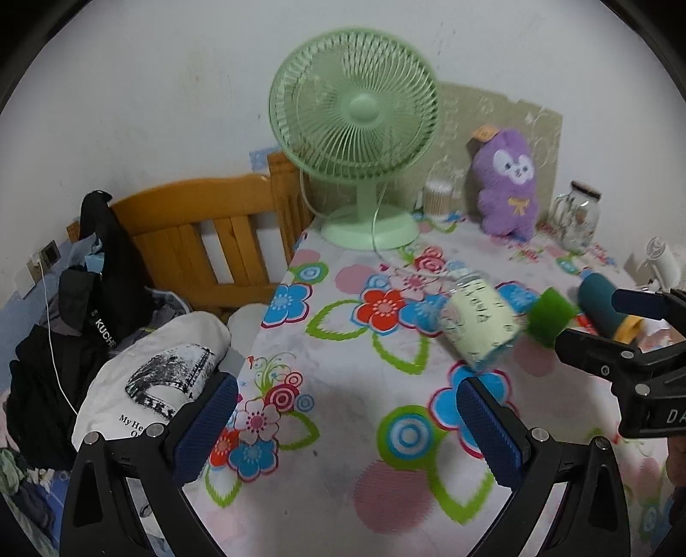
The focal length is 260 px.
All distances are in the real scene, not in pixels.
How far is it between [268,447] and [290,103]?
1.172 ft

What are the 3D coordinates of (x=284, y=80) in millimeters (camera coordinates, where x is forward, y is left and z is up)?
(224, 72, 257)

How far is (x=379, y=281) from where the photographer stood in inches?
13.40

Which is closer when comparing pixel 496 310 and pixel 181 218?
pixel 496 310

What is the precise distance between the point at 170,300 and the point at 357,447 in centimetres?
73.2

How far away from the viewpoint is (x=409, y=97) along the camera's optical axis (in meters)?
0.239

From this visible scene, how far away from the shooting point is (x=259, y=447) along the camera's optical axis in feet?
0.592

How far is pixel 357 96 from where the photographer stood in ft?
0.750

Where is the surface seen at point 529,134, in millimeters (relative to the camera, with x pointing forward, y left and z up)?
(372, -390, 349)

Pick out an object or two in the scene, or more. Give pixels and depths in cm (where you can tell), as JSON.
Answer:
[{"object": "teal cup", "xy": [603, 306]}, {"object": "green cup", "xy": [551, 312], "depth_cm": 21.8}, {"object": "floral tablecloth", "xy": [343, 385], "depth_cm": 22.4}, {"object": "clear cup", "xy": [478, 323]}]

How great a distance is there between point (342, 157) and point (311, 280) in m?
0.164

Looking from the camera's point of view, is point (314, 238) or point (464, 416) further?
point (314, 238)

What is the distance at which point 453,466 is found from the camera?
157 mm

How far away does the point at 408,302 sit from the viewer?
0.305 meters

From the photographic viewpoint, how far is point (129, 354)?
15.39 inches

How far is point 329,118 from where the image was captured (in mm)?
249

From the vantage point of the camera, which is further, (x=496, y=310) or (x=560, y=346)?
(x=496, y=310)

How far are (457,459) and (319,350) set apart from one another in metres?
0.163
